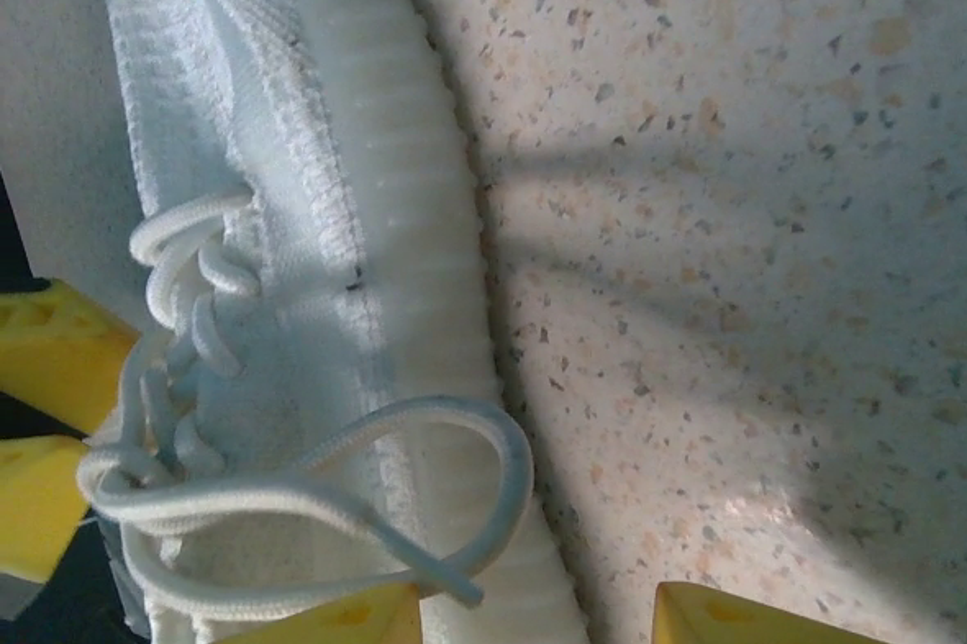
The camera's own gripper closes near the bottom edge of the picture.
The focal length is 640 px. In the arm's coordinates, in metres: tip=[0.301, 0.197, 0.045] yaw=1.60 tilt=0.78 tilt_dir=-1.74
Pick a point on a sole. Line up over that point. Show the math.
Sole: at (444, 305)
Where the gripper would land: (674, 520)
Gap right in the image ≈ -0.043 m
Gap up in the image ≈ 0.037 m
Image right, in the arm's axes = (cos(yaw), sin(yaw)) = (cos(1.60), sin(1.60)) = (-0.029, 1.000)
Image up, in the arm's axes = (-sin(yaw), cos(yaw)) = (-1.000, -0.029)
Move = gap right × image right + gap up × image up = -0.043 × (-0.029, 1.000) + 0.037 × (-1.000, -0.029) = (-0.036, -0.044) m
Goal = tip + move = (0.301, 0.197) + (-0.036, -0.044) = (0.265, 0.153) m
Distance to move = √((-0.036)² + (-0.044)²) = 0.057 m
Lined up before the move (within 0.02 m)? 0.057 ≥ 0.02, so no
